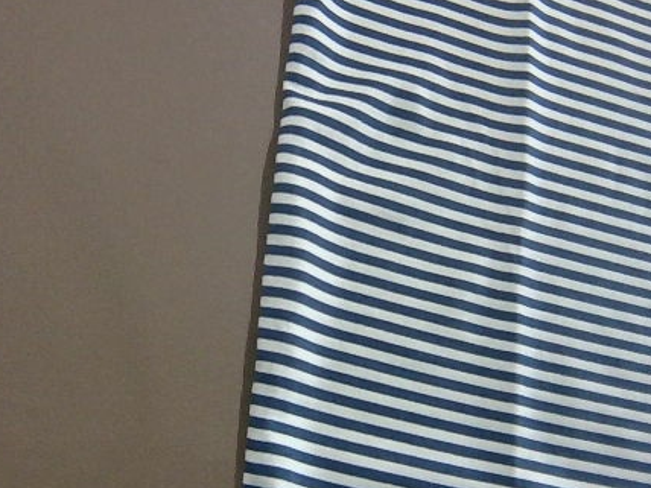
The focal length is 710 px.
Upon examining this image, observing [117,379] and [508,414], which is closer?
[117,379]

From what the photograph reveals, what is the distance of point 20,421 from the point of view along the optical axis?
0.183 metres

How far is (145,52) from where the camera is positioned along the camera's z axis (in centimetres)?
21.7

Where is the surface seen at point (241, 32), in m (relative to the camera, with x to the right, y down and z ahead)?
(-0.027, -0.067, 0.228)

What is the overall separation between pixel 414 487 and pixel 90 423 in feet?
0.312

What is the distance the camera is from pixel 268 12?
0.232 m

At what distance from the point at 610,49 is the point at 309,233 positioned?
137mm

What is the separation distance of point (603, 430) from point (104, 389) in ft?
0.509

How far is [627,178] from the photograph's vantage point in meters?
0.255

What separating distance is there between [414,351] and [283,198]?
0.062 meters

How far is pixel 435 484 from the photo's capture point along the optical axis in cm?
20.9

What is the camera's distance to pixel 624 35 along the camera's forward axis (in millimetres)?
271

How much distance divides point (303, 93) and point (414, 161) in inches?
1.66

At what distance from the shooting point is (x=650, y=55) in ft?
0.890

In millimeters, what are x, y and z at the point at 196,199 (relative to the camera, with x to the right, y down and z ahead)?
(-39, -13, 211)

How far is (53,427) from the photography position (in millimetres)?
185

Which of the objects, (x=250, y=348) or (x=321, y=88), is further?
(x=321, y=88)

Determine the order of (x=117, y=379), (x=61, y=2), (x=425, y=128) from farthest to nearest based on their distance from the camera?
(x=425, y=128) > (x=61, y=2) > (x=117, y=379)

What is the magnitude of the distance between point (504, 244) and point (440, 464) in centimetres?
7.4

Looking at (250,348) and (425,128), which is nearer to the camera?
(250,348)

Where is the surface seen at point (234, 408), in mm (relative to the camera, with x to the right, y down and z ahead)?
(-26, 47, 199)

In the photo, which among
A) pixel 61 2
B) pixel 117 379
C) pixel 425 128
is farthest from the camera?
pixel 425 128

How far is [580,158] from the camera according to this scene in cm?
25.2
